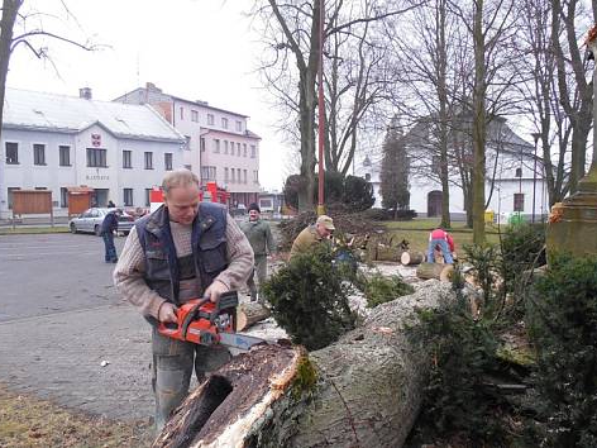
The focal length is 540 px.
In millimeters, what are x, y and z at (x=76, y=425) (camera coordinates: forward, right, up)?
(3779, -1549, -1408)

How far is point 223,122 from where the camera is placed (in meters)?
64.7

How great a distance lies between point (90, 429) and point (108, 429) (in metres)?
0.12

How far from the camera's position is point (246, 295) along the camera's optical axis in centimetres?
898

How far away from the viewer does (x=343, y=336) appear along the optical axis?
12.7 ft

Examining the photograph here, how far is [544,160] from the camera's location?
18338 mm

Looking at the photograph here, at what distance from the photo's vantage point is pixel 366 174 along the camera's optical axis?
61.4m

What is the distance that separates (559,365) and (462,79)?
16.2m

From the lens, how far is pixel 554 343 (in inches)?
95.7

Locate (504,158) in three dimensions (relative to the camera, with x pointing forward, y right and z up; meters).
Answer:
(42.56, 16.32, 5.17)

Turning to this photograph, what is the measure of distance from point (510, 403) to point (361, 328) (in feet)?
3.65

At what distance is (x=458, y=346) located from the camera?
9.84 feet

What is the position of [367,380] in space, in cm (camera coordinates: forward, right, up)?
(286, 37, -83)

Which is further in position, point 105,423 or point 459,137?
point 459,137

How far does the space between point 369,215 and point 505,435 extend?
644 inches

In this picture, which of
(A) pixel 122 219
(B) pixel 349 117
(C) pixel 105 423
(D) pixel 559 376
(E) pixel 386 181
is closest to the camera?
(D) pixel 559 376

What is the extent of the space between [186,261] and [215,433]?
4.06ft

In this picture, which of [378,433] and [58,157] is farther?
[58,157]

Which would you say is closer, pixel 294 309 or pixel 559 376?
pixel 559 376

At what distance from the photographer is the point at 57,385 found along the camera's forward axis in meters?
4.68

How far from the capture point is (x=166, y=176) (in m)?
2.99

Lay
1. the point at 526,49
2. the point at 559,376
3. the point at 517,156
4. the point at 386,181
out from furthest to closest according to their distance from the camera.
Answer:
the point at 386,181, the point at 517,156, the point at 526,49, the point at 559,376

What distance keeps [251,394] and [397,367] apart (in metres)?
1.19
